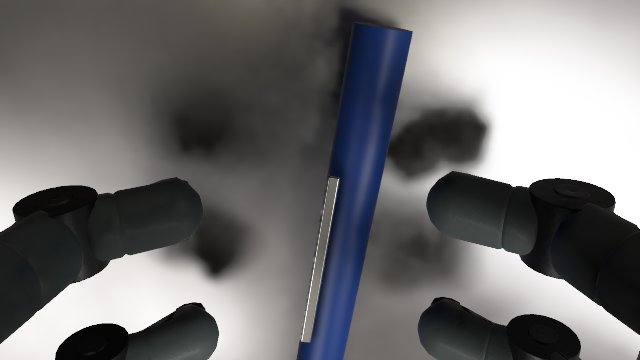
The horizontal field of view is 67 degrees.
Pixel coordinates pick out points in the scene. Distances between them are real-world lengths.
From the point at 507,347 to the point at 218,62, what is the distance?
0.321ft

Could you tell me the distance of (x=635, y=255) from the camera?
0.080 metres

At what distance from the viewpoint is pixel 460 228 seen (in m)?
0.107

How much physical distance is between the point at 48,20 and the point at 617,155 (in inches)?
5.89

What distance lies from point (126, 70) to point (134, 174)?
2.8 cm

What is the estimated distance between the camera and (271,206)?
0.443ft

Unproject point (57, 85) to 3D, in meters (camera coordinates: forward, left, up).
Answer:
(0.122, 0.066, 0.024)

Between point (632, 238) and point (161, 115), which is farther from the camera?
point (161, 115)

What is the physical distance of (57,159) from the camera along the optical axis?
12.9cm

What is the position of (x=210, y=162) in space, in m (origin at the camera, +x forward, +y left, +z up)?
(0.130, 0.029, 0.005)

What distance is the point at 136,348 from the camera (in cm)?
11.5

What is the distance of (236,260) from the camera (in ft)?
0.464

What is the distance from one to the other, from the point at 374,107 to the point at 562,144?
0.184 feet

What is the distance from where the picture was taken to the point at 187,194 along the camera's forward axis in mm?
110

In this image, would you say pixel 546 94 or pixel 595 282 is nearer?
pixel 595 282

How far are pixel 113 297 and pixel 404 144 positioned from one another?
0.097m

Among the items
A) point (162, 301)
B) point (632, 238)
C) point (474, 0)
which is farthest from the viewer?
point (162, 301)

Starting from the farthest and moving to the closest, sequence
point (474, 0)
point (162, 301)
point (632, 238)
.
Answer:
1. point (162, 301)
2. point (474, 0)
3. point (632, 238)

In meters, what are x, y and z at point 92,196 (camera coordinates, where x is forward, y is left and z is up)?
(0.103, 0.048, -0.004)

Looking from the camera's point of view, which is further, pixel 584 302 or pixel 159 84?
pixel 584 302

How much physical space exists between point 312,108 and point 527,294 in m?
0.087

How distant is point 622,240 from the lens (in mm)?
83

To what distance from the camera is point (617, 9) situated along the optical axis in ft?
0.383
